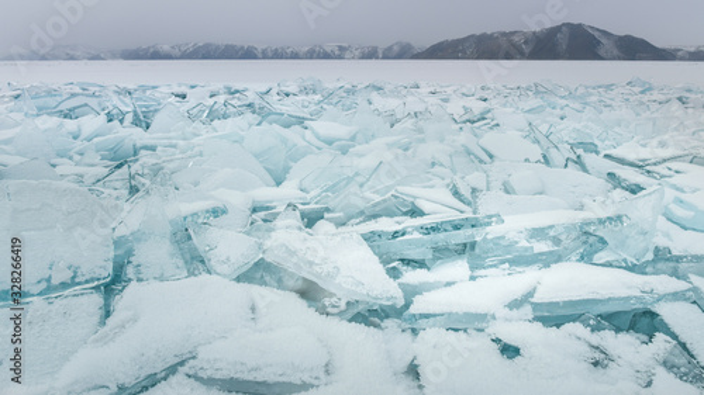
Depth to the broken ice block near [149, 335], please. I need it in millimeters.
1700 mm
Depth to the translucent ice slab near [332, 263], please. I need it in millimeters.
2047 mm
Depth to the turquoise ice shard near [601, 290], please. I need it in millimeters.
1935 mm
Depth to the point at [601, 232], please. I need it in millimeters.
2310 mm
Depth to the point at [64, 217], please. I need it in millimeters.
2163 mm
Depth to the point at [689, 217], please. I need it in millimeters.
2740 mm
